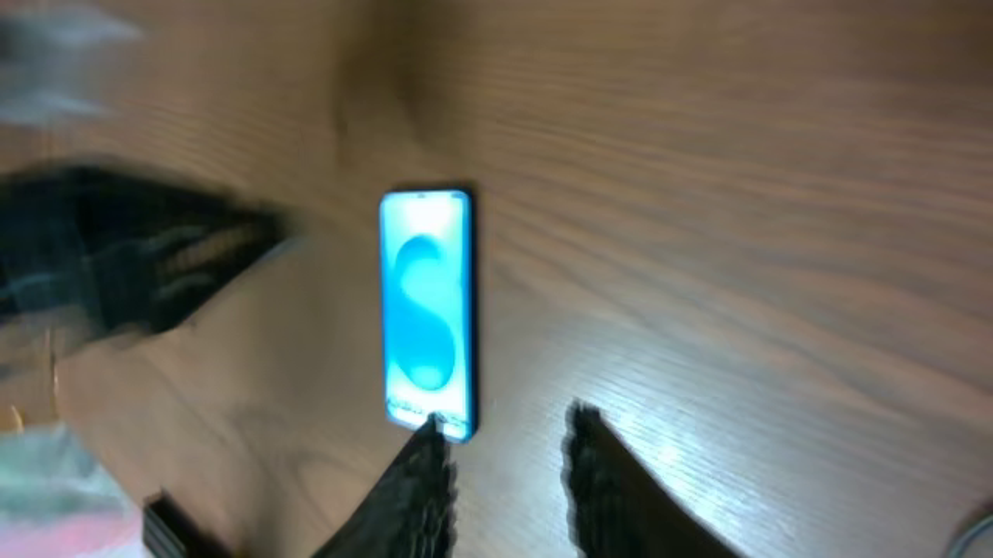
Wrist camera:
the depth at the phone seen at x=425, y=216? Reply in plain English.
The z-distance from the camera to the phone seen at x=425, y=216 is 31.4 cm.
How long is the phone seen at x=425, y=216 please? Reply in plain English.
The physical length of the phone seen at x=425, y=216 comes to roughly 14.3 cm.
